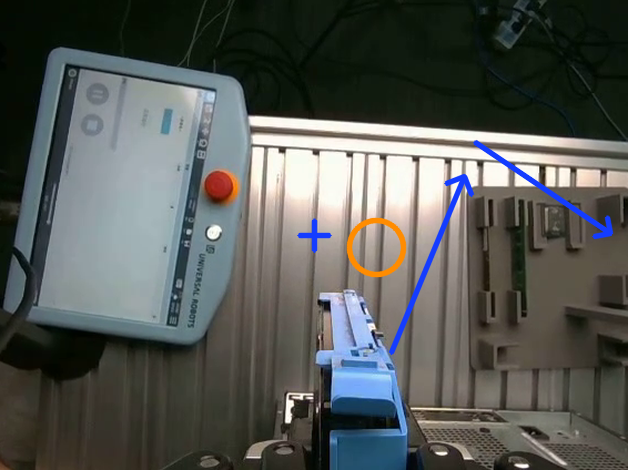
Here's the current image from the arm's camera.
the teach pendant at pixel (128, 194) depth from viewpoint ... 48 cm
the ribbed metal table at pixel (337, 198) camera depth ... 52 cm
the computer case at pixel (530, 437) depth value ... 42 cm
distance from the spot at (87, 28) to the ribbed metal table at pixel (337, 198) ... 125 cm
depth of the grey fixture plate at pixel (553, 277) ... 51 cm
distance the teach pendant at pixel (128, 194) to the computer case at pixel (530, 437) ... 48 cm
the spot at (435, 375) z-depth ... 51 cm
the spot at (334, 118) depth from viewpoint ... 137 cm
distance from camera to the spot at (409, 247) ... 52 cm
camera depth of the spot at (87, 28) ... 136 cm
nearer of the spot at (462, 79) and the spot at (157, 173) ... the spot at (157, 173)
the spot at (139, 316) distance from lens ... 47 cm
